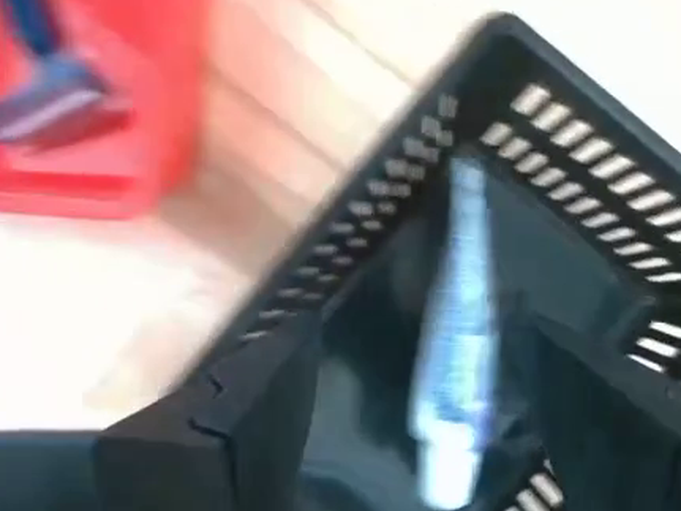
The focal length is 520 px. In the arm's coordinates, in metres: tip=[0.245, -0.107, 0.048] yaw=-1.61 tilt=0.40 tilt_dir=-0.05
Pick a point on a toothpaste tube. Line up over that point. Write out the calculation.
Toothpaste tube: at (457, 358)
Where the gripper would land: (412, 308)
Gap right in the image ≈ 0.010 m
Gap up in the image ≈ -0.012 m
Image right, in the arm's axes = (cos(yaw), sin(yaw)) = (cos(-1.61), sin(-1.61)) = (-0.039, -0.999)
Image up, in the arm's axes = (-sin(yaw), cos(yaw)) = (0.999, -0.039)
Move = gap right × image right + gap up × image up = 0.010 × (-0.039, -0.999) + (-0.012) × (0.999, -0.039) = (-0.012, -0.010) m
Goal = tip + move = (0.245, -0.107) + (-0.012, -0.010) = (0.233, -0.117) m
Length of the move = √((-0.012)² + (-0.010)²) = 0.016 m
Lined up already (within 0.02 m)? 0.016 < 0.02, so yes
